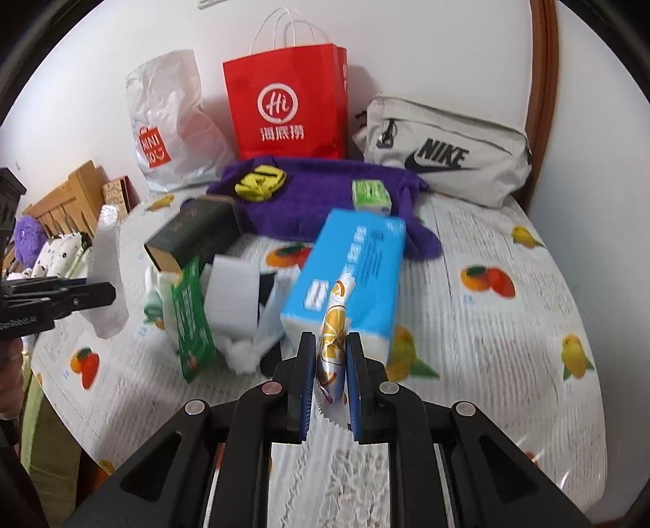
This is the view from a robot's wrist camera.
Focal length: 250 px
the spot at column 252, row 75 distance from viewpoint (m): 0.350
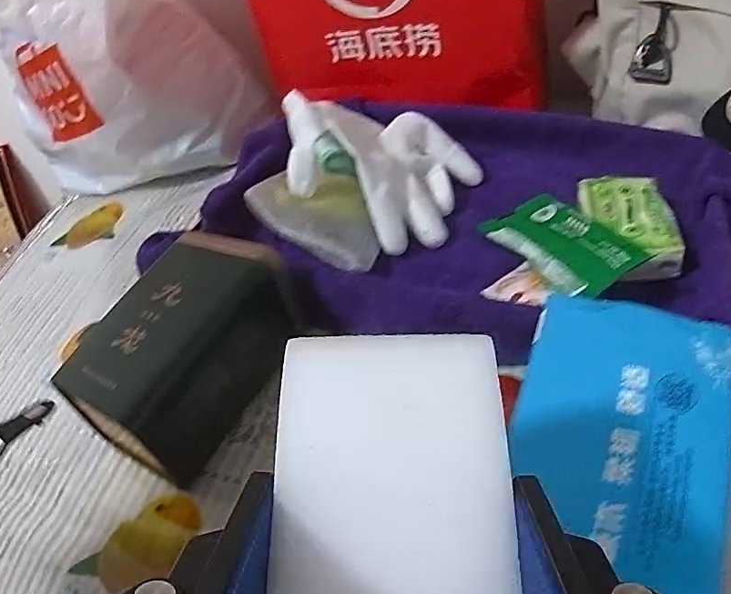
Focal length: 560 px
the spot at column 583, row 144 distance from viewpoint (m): 0.382
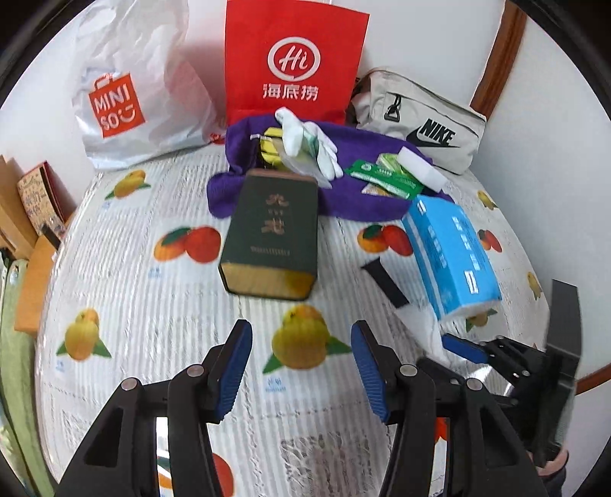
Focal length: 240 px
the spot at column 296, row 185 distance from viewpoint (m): 0.227
